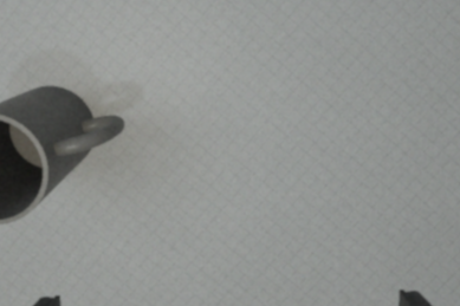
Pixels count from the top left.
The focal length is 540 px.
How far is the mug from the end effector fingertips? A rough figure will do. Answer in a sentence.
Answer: The straight-line distance between the gripper tips and the mug is 13 inches.
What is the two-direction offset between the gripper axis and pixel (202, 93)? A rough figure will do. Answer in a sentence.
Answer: To face pixel (202, 93) head-on, the hand should translate 1 inch left and 1 inch up.
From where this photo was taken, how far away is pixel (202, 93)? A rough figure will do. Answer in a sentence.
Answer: Along the camera's viewing axis, pixel (202, 93) is 17 inches out.
